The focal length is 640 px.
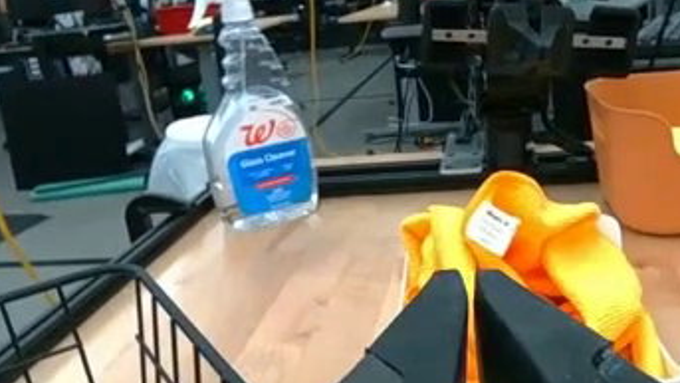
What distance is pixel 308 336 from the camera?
1.622 feet

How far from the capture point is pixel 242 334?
514 mm

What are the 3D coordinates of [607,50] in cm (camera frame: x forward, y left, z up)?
(56.6, -24.5, 12.9)

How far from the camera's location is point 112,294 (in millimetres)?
622

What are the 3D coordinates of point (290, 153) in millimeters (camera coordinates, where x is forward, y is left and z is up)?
(734, 54, 42)

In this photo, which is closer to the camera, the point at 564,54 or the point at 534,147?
the point at 564,54

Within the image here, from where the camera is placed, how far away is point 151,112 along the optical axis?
5010 mm

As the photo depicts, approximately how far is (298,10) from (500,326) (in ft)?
19.01

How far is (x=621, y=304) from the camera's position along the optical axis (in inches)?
11.88

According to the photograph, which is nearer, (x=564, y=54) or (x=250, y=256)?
(x=564, y=54)

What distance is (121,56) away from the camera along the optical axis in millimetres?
5102

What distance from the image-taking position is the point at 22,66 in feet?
15.58

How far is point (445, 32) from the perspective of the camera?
56.7cm

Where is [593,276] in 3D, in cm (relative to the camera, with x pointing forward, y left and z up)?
(31.6, -13.0, -4.4)

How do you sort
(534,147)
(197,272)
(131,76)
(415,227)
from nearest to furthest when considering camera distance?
(415,227) < (197,272) < (534,147) < (131,76)

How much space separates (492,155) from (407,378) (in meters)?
0.70

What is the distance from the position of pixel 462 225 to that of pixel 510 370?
262mm

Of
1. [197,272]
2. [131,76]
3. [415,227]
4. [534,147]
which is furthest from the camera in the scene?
[131,76]

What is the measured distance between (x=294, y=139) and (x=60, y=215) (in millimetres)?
3932

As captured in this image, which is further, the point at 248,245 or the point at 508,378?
the point at 248,245

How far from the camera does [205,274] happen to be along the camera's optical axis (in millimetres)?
640

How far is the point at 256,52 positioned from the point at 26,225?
3945mm

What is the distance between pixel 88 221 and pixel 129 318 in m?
3.77
